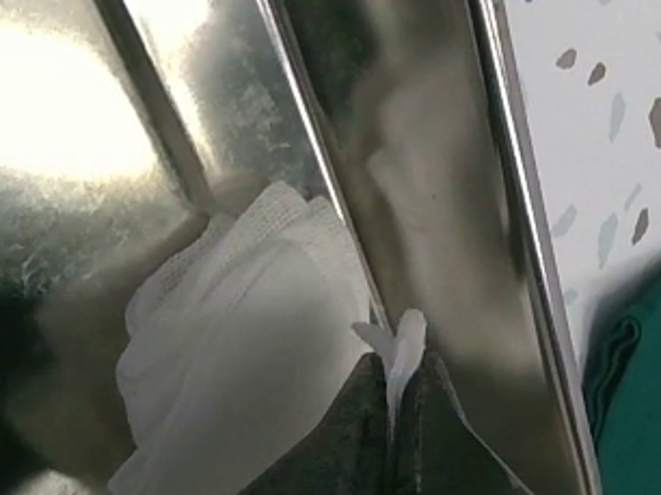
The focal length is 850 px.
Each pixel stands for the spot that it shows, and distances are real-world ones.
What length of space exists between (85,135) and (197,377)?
4.4cm

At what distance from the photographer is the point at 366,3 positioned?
0.423 feet

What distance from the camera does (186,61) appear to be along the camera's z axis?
13.6cm

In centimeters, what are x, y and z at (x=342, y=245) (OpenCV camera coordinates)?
(0.3, -0.1, 16.6)

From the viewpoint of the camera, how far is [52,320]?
0.13 m

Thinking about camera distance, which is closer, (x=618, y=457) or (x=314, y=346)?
(x=314, y=346)

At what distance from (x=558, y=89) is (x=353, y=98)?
0.09m

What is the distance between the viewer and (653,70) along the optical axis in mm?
241

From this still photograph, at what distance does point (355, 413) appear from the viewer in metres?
0.11

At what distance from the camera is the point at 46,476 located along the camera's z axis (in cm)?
13.8

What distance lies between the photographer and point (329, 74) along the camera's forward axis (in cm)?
14.5

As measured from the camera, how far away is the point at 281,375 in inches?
6.22

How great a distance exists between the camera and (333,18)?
0.14 meters

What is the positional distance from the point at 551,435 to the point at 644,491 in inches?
6.52

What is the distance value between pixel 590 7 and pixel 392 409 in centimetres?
14.0

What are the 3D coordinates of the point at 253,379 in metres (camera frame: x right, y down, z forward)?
(-0.013, 0.023, 0.153)

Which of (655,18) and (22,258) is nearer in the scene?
(22,258)

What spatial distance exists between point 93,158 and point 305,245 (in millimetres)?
44

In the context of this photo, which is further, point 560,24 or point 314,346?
point 560,24

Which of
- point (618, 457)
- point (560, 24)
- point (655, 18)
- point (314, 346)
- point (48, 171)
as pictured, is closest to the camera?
point (48, 171)

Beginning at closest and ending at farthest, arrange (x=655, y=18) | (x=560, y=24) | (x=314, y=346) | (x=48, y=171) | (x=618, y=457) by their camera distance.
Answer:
(x=48, y=171), (x=314, y=346), (x=560, y=24), (x=655, y=18), (x=618, y=457)

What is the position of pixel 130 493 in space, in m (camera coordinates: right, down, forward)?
(-0.032, 0.040, 0.143)

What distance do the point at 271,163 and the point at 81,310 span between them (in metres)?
0.04
